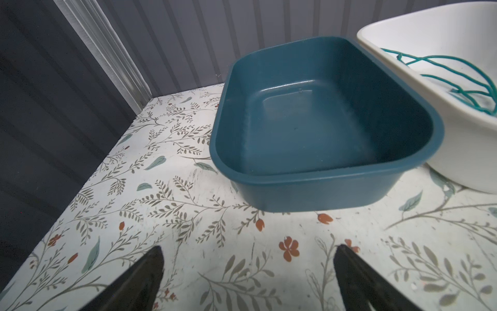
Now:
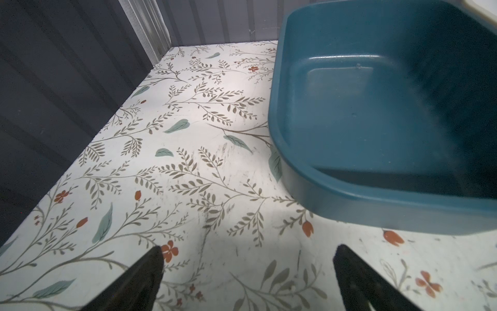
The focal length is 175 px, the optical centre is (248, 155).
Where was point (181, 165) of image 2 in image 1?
[158, 194]
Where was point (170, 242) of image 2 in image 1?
hidden
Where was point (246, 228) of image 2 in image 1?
[211, 234]
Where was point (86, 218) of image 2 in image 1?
[76, 253]
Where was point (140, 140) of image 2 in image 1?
[124, 180]
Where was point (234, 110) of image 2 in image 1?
[202, 142]
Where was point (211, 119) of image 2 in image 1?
[184, 152]
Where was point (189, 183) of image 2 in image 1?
[165, 207]
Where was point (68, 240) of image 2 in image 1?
[60, 275]
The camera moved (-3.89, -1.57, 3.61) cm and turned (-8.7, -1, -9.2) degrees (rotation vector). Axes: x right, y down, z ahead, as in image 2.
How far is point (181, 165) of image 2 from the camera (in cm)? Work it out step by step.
In image 1: (158, 194)
Lens distortion: small
Corrected for the turn = (158, 194) rotated by (8.7, 1, 9.2) degrees = (160, 153)
Disparity in x = 160 - 181 = -21 px
Pixels from centre = 160 - 248 = -88 px
Depth = (focal length * move right - pixels from centre * move ahead) / disparity = (175 * (-3.89) - (-88) * 3.61) / (-21) = (-680.75 - (-317.68)) / (-21) = -363.07 / (-21) = 17.3 cm
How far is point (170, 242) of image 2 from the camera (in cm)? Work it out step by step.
In image 1: hidden, so can't triangulate
Estimated depth: about 13.8 cm
